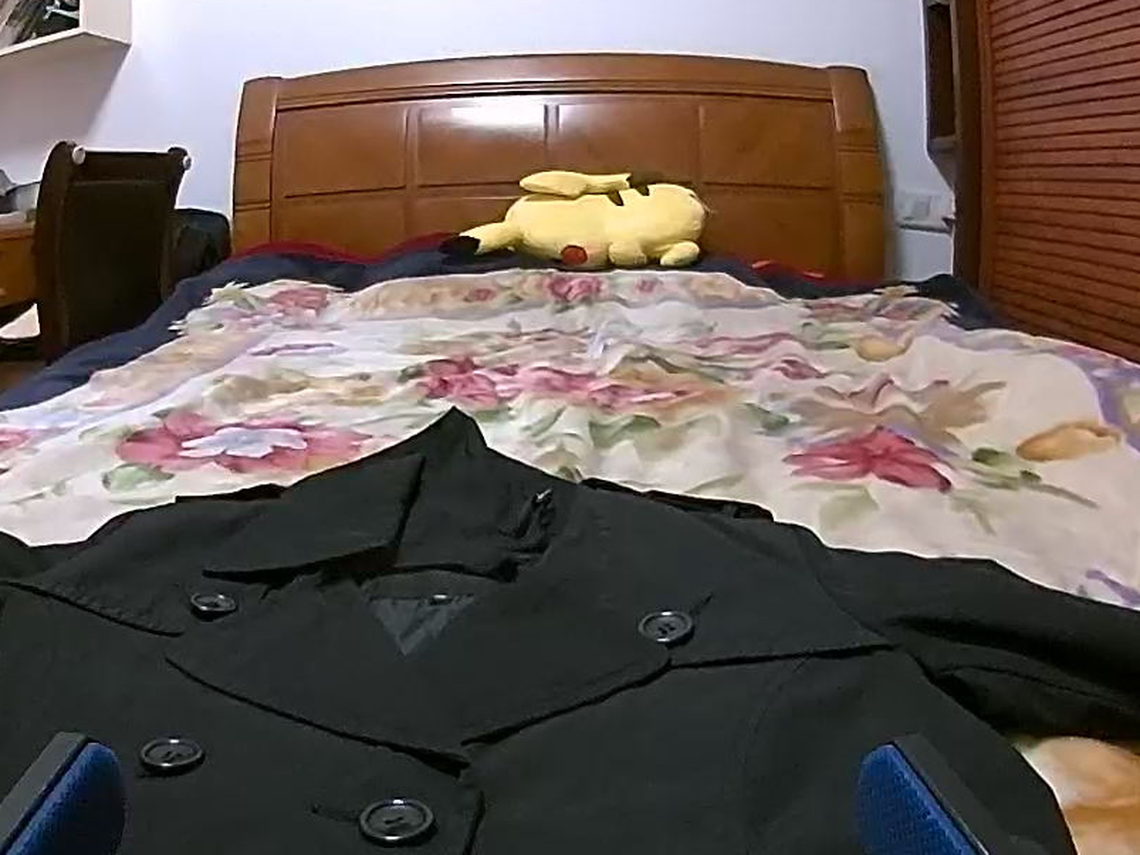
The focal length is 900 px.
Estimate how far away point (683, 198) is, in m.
1.502
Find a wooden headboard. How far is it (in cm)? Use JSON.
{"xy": [554, 135], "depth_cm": 165.3}
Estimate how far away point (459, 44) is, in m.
1.683
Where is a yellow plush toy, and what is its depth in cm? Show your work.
Location: (612, 223)
Edges: (501, 214), (705, 225)
Apparent size = √((705 − 501)² + (225 − 214)²) = 204 px
True size ≈ 35.9 cm
Depth = focal length × true size / apparent size = 900 × 35.9 / 204 = 158.4 cm
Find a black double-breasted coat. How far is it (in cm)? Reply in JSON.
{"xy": [497, 777], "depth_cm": 21.5}
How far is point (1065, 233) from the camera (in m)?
1.088
